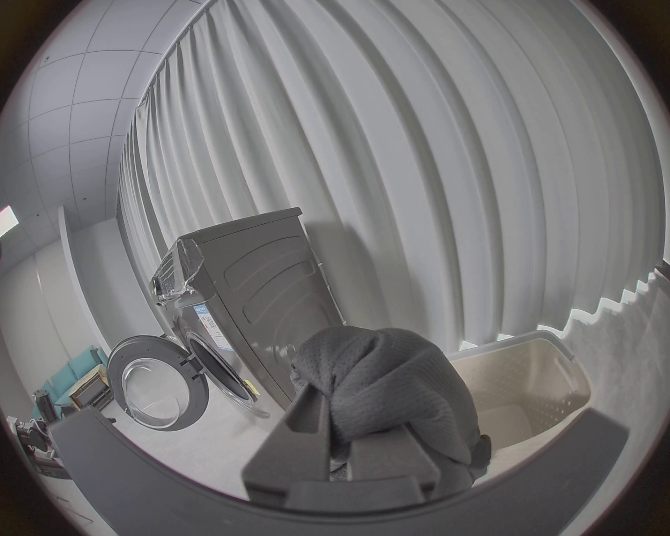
which of the surface at (436, 201) and the surface at (242, 267) does the camera see from farther away
A. the surface at (436, 201)
B. the surface at (242, 267)
A.
which of the surface at (211, 157) and the surface at (246, 228) does the camera see from farther away
A. the surface at (246, 228)
B. the surface at (211, 157)
B.
depth of the surface at (240, 133)
A. 0.667 m
B. 0.432 m
A.
Looking at this photo, what's the depth of the surface at (370, 148)?
A. 0.277 m
B. 0.598 m
C. 0.060 m
D. 0.129 m
B.
How much distance separates the camera from the surface at (260, 424)?
A. 0.386 m
B. 0.903 m
C. 0.590 m
D. 0.252 m
C.
